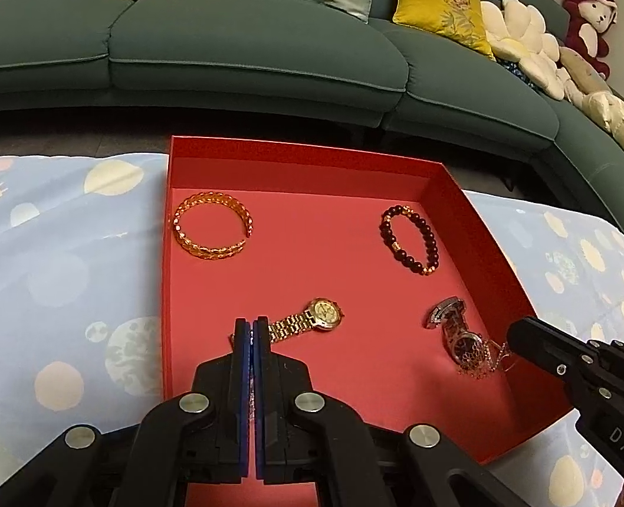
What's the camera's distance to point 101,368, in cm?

16.7

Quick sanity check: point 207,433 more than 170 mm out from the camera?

No

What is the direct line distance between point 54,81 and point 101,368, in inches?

29.0

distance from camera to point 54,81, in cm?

57.6

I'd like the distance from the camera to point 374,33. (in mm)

845

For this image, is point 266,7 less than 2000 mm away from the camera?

Yes

